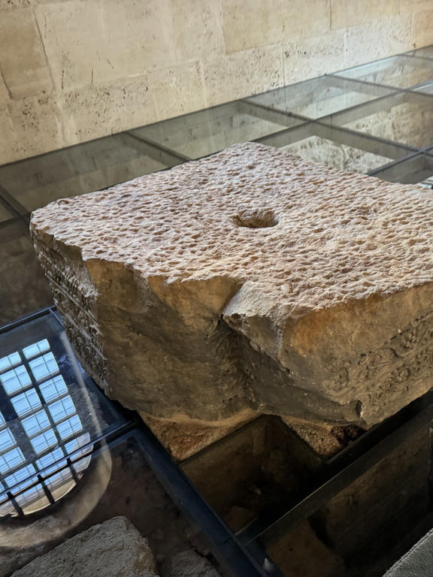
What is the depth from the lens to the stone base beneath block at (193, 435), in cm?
191.8
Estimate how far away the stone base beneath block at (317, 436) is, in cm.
189.2
